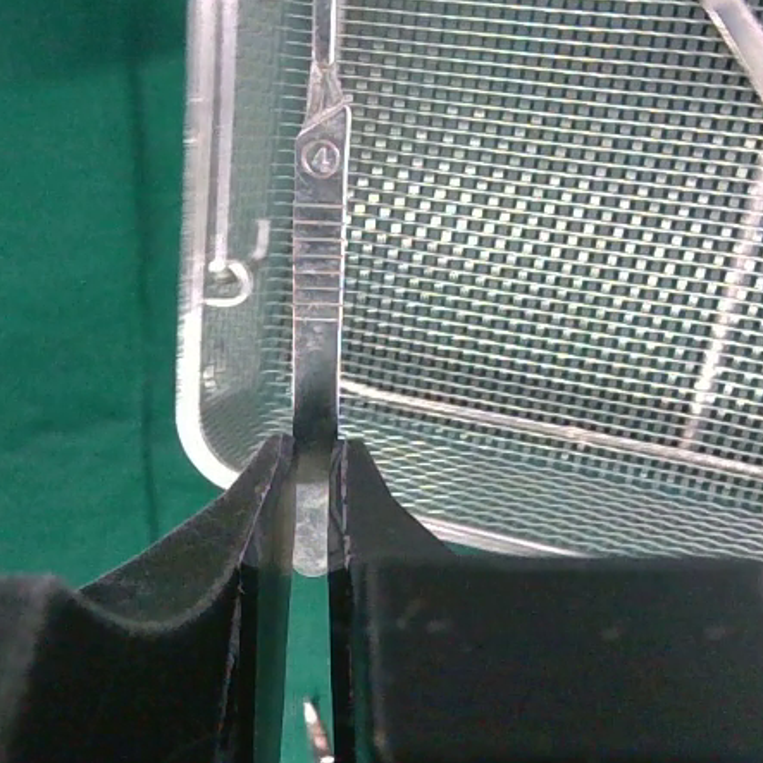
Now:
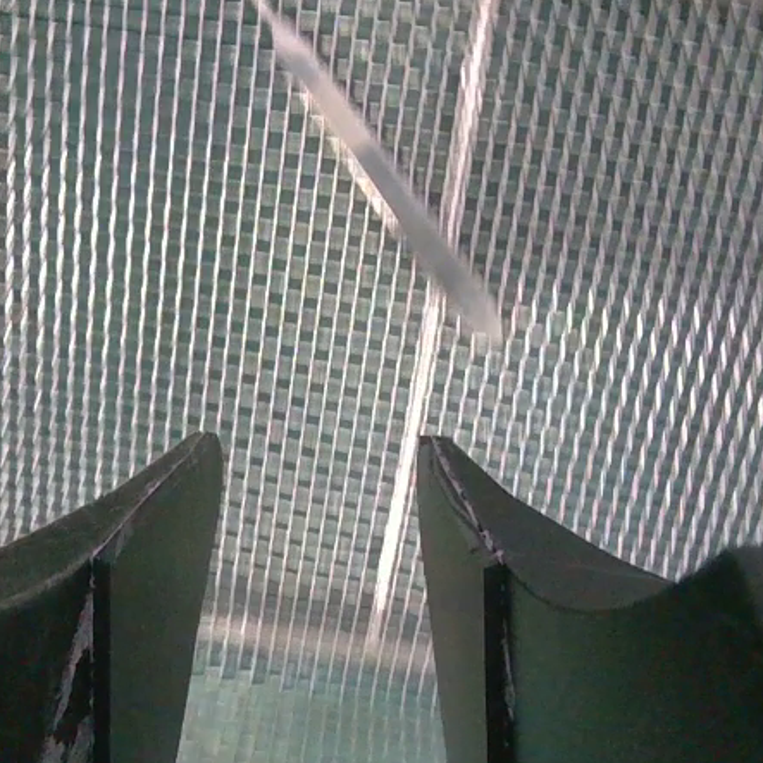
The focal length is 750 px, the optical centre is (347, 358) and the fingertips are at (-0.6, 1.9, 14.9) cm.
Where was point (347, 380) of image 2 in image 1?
[683, 217]
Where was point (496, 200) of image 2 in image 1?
out of view
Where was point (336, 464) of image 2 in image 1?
[665, 294]
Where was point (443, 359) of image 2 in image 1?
out of view
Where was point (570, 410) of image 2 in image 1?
out of view
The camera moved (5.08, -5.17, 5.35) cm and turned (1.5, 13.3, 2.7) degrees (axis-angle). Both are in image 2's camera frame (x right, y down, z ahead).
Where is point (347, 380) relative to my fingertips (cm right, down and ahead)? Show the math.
In image 1: (683, 217)
Lens distortion: small
With the camera's turn undone = (683, 217) rotated by (-1.5, -13.3, -2.7) degrees = (484, 236)
Disparity in y = 236 - 380 = -144 px
Pixels from centre = 236 - 358 = -122 px
Depth = (focal length * move down - pixels from centre * move ahead) / disparity = (750 * (-5.17) - (-122) * 5.35) / (-144) = (-3877.5 - (-652.7)) / (-144) = -3224.8 / (-144) = 22.4 cm
Right of the camera = (x - centre x) * depth / focal length = (347 - 347) * 22.4 / 750 = 0.0 cm
Down from the camera = (y - centre y) * depth / focal length = (380 - 358) * 22.4 / 750 = 0.7 cm
From the fingertips = (right, down, depth) - fingertips = (0.0, 0.7, 22.4) - (-0.6, 1.9, 14.9) = (0.6, -1.2, 7.5) cm
Between the fingers? no
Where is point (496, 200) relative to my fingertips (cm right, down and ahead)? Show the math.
In image 1: out of view, so can't triangulate
Depth: about 20.5 cm
Right of the camera = (x - centre x) * depth / focal length = (496 - 347) * 20.5 / 750 = 4.1 cm
Down from the camera = (y - centre y) * depth / focal length = (200 - 358) * 20.5 / 750 = -4.3 cm
From the fingertips = (right, down, depth) - fingertips = (4.1, -4.3, 20.5) - (-0.6, 1.9, 14.9) = (4.7, -6.2, 5.6) cm
Between the fingers? no
